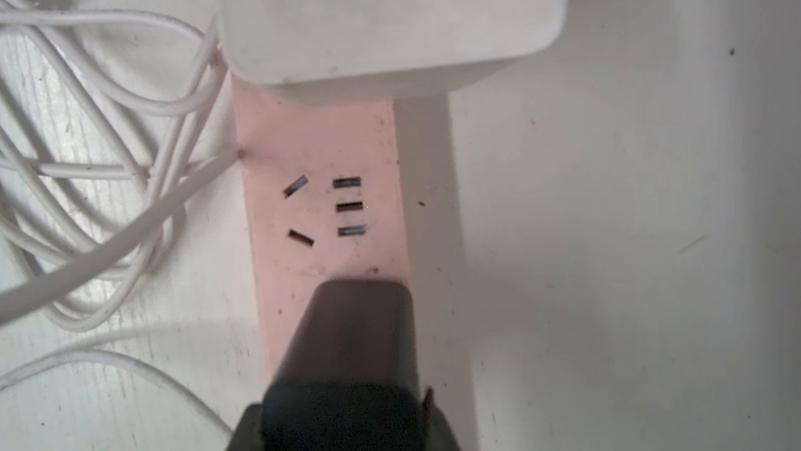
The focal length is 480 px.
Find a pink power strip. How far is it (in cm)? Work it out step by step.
Pixel: (318, 155)
Opposite edges: (249, 224), (402, 206)
Size in pixels = √((402 - 249)² + (224 - 206)²) = 154 px
True size ≈ 4.2 cm
Depth = focal length · true size / size in pixels = 480 · 4.2 / 154 = 13.1 cm
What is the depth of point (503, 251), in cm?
15.8
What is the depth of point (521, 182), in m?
0.156
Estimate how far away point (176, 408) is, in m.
0.166
